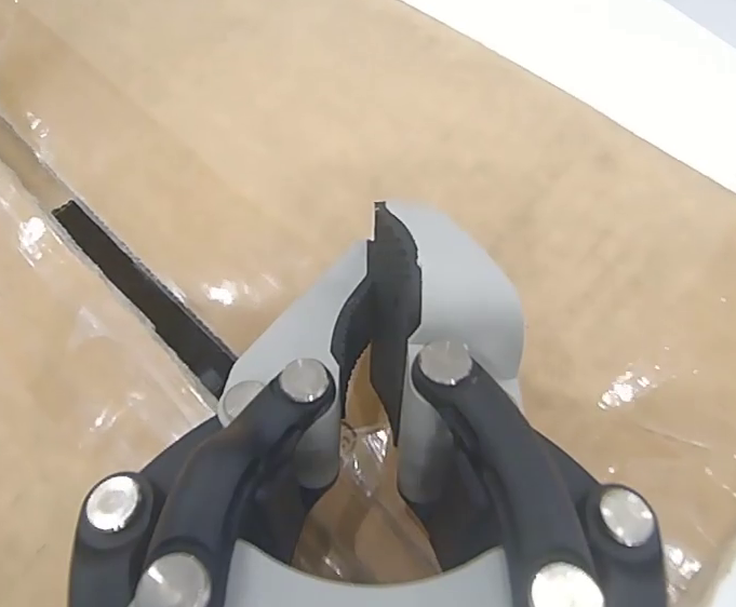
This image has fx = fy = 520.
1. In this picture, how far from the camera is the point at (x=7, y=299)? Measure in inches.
Roughly 5.4 inches.
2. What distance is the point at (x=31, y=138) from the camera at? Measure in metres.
Roughly 0.154 metres.
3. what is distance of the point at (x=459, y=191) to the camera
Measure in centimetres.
Roughly 13.5 centimetres.
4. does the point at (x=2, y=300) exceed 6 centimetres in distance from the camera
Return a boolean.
True
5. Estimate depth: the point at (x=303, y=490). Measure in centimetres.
Roughly 9.1 centimetres.
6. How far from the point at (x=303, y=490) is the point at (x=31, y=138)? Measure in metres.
Roughly 0.139 metres.
